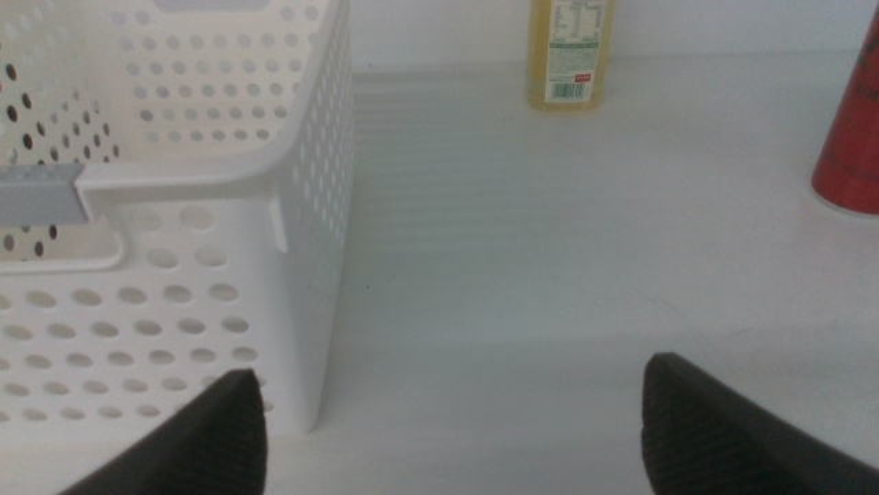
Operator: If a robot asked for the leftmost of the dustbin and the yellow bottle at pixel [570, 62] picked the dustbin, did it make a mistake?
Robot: no
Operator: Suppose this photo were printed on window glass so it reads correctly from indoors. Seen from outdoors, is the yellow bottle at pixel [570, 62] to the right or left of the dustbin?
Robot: left
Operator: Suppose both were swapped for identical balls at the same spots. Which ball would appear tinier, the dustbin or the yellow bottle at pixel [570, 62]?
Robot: the yellow bottle
